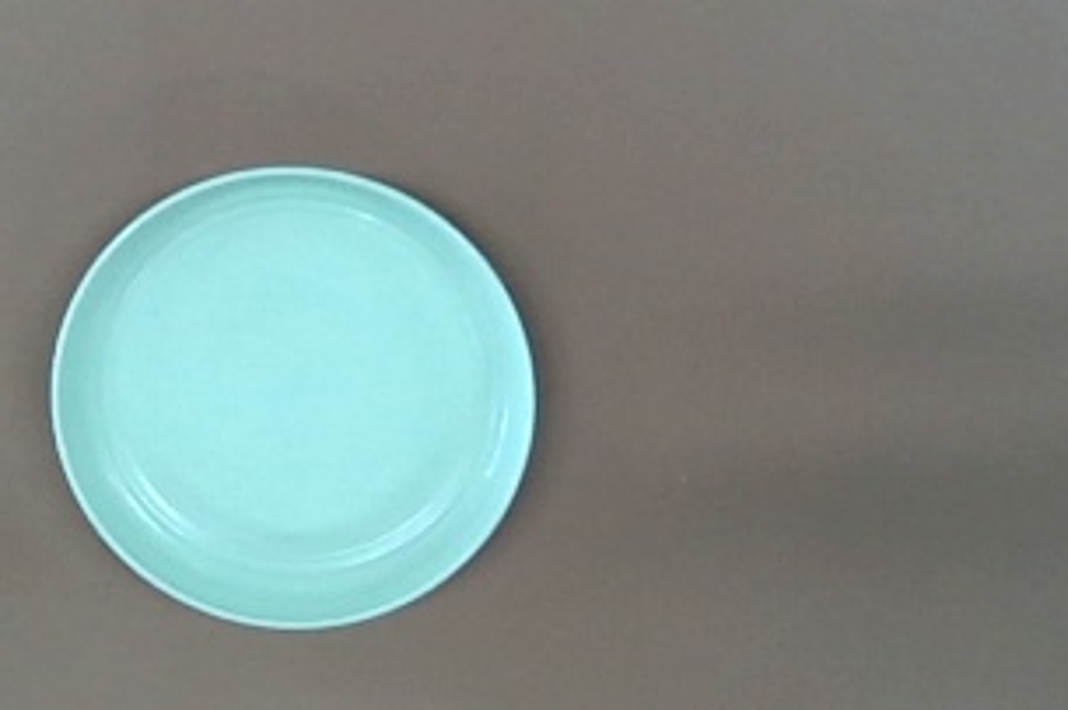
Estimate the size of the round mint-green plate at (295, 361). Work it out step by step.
Physical span: about 19.8 cm
Edge pixels: (54, 398), (534, 398)
Span in the image = 534 - 54 = 480 px
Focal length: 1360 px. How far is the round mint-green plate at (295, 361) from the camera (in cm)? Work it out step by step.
Depth = focal length * physical span / span in the image = 1360 * 19.8 / 480 = 56.1 cm
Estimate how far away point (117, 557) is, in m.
0.60
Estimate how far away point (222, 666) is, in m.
0.61
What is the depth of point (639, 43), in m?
0.55
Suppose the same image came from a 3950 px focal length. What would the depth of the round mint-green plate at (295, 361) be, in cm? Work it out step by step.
Depth = focal length * physical span / span in the image = 3950 * 19.8 / 480 = 162.9 cm
